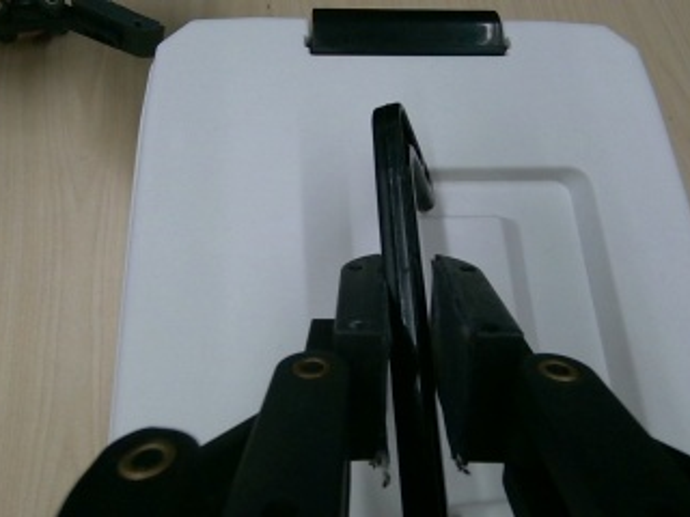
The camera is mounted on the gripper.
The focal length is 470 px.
Operator: The spot at <74, 313> nearer to the lens than the spot at <352, 194>? (yes/no)
Robot: no
Operator: The spot at <563, 453> nearer to the lens than the spot at <158, 149>? (yes/no)
Robot: yes
Operator: The spot at <328, 386> nearer to the lens than the spot at <145, 177>? (yes/no)
Robot: yes
Operator: For this image, determine the depth of the spot at <509, 188>. A rough figure will do.
Robot: about 15cm
Operator: How far apart, point to point, are the spot at <74, 313> and the spot at <158, 149>? A rough figure will do.
Robot: about 17cm
